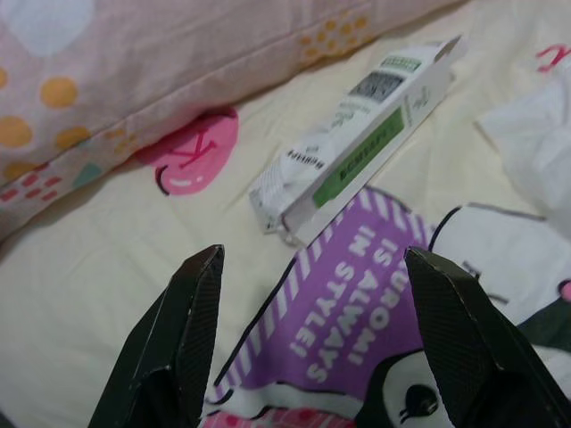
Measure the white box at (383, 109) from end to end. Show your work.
Physical size ≈ 16.4 cm
Edge pixels: (263, 230), (456, 37)
Size in pixels = √((456 − 263)² + (230 − 37)²) = 273 px
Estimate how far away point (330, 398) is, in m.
0.177
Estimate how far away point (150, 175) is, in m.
0.220
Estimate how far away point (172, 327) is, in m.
0.073
